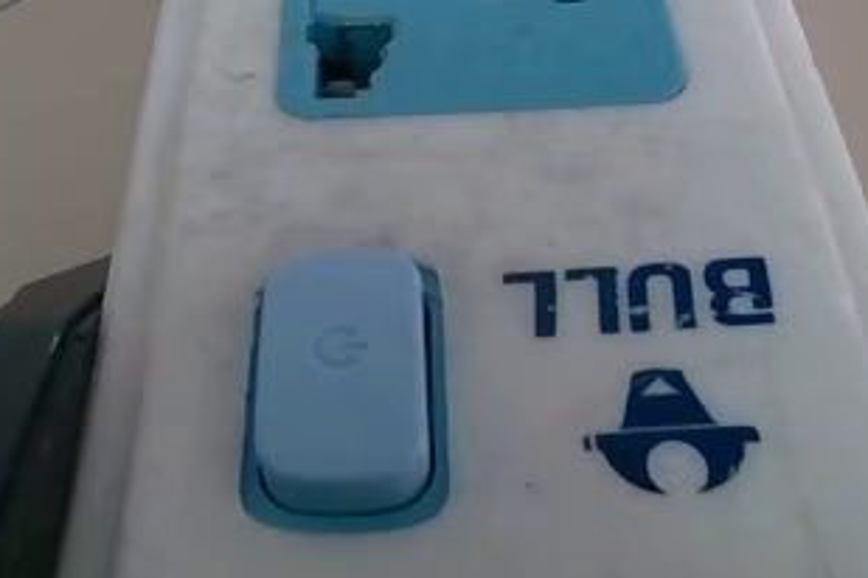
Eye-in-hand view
- From the viewpoint of someone standing in front of the camera but facing toward the lens, on which side, left or right, does the power strip sit relative to the pale blue switch button at (341, 405)?
- Left
- Put a dot at the midpoint of the power strip and the pale blue switch button at (341, 405): is the pale blue switch button at (341, 405) to the dot's right or left?
- Left
